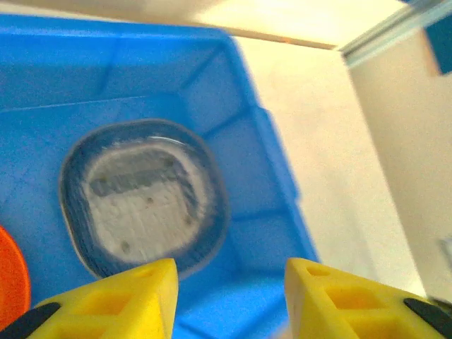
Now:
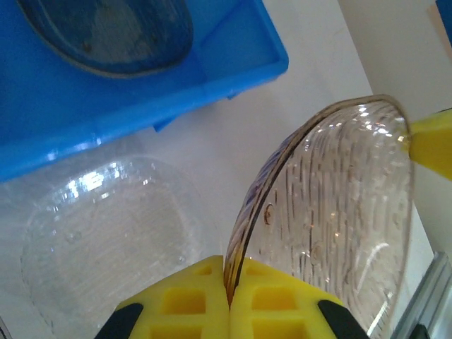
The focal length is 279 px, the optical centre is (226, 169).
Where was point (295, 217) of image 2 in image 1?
out of view
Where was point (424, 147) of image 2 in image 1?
out of view
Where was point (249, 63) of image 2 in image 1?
[280, 255]
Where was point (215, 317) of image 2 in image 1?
on the gripper
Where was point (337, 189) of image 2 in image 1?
out of view
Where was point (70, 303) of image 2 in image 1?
out of view
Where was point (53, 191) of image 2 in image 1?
out of view
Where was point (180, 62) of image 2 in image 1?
[211, 245]
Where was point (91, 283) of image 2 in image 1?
out of view
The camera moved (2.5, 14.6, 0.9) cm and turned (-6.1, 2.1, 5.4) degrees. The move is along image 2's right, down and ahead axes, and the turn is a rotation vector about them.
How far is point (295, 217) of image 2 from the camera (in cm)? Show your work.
In image 1: out of view, so can't triangulate
Depth: about 13.0 cm
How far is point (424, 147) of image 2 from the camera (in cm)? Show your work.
In image 1: out of view, so can't triangulate
Depth: about 13.7 cm
